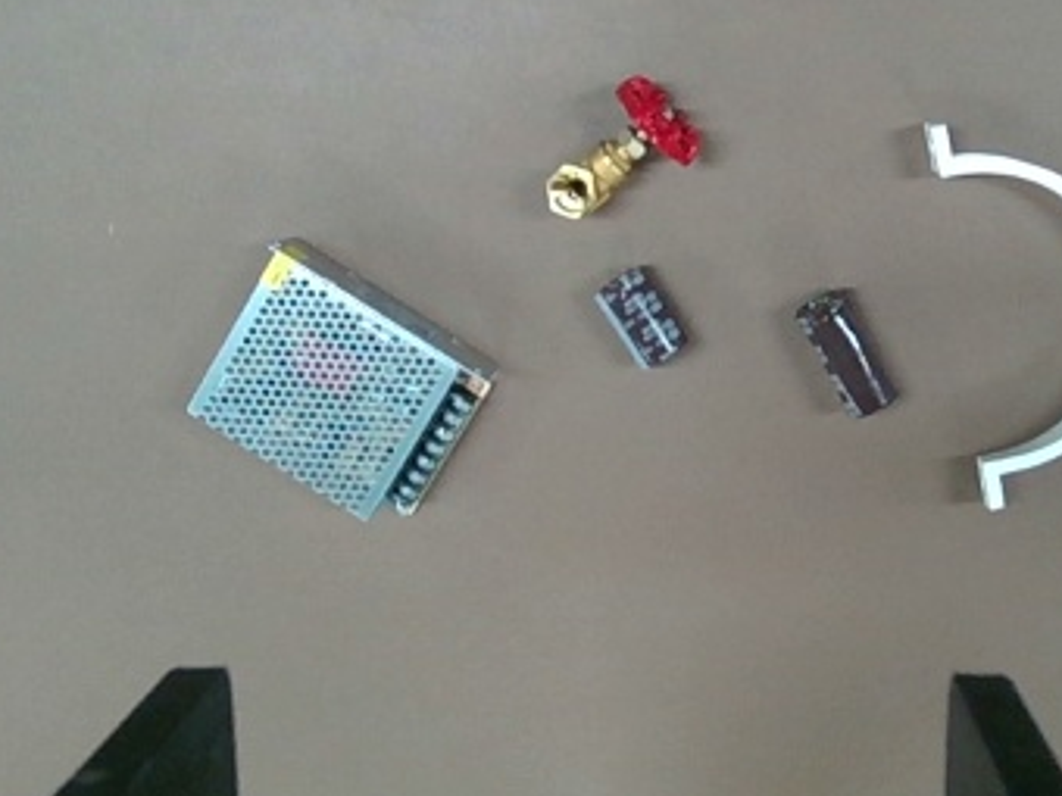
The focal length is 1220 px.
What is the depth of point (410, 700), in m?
0.67
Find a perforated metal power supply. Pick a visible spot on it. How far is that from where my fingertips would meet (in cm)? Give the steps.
Where the fingertips would meet: pixel (590, 738), depth ~ 16.4 cm
Perforated metal power supply: pixel (332, 379), depth ~ 61.1 cm
Ahead = object depth - fingertip depth = 61.1 - 16.4 = 44.7 cm
Right of the fingertips ~ -15.8 cm
Down from the fingertips ~ -1.3 cm
Straight-line distance = sqrt(ahead**2 + right**2 + down**2) = sqrt(44.7**2 + (-15.8)**2 + (-1.3)**2) = 47.4 cm
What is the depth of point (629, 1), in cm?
61.1
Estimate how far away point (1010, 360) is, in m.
0.63
